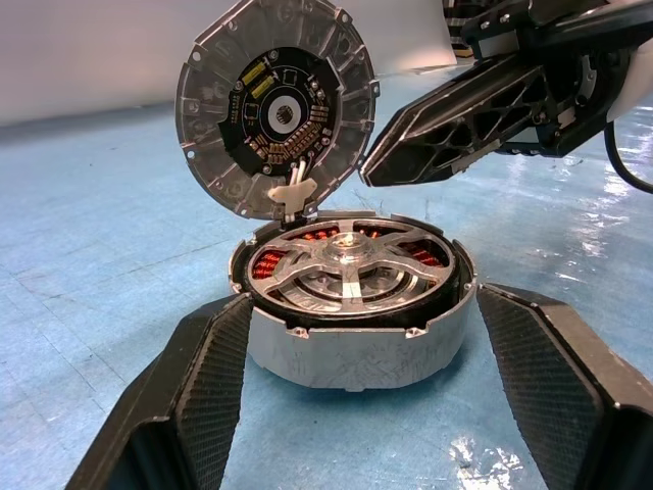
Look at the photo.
Need depth of the spoked rotor @ (352, 275) from the camera. Report lengths in centimeters.
14.3 cm or so.
Need depth of the motor housing @ (358, 347) from the camera. Report lengths in centimeters.
11.6 cm or so.
Need depth of pixel (403, 174) from the camera. Report lengths in centimeters.
13.9 cm or so.
Need depth of pixel (232, 48) from the camera. Report lengths in centimeters.
13.8 cm or so.
